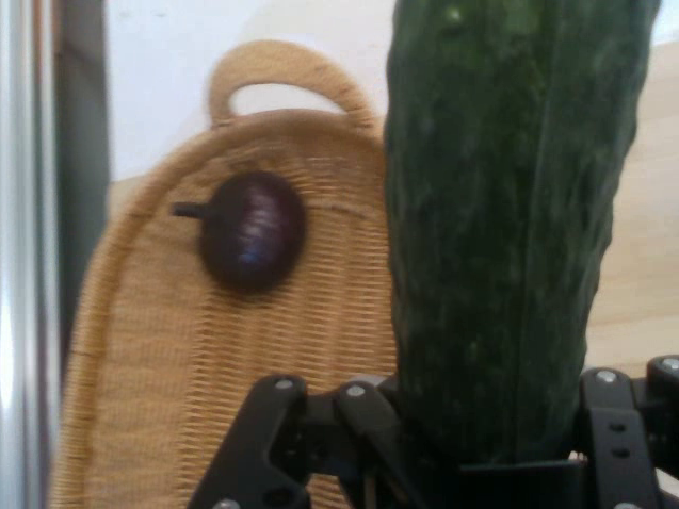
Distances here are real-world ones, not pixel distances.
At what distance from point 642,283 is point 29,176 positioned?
0.48 meters

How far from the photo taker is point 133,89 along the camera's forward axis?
51.0 cm

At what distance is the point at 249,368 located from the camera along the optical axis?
0.44m

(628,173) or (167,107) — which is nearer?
(628,173)

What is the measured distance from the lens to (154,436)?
0.45 m

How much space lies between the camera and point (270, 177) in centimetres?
41.8

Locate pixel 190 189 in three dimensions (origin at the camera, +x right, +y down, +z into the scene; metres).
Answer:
(-0.101, -0.044, 0.436)

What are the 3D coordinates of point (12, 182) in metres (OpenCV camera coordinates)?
(-0.272, -0.060, 0.543)

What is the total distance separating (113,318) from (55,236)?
15.5cm

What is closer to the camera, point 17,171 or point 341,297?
point 341,297

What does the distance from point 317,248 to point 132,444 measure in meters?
0.19

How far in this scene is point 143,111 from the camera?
19.90 inches

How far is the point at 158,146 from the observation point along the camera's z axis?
1.630 ft

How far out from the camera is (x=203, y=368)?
1.491 feet

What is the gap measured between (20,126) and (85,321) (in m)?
0.22

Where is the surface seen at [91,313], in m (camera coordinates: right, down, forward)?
(-0.163, 0.039, 0.426)

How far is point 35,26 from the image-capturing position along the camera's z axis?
55.4cm

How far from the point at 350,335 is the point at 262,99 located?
0.600 ft

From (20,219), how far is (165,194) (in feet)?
0.61

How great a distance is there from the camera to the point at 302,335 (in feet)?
1.42
